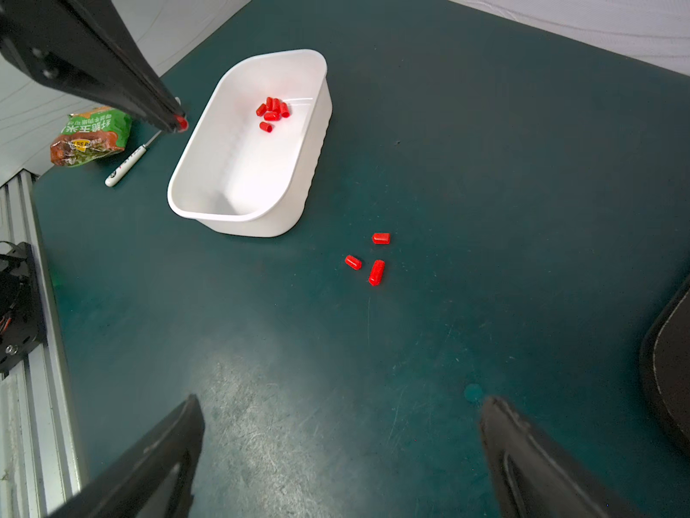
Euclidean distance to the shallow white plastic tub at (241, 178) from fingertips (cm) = 38.9
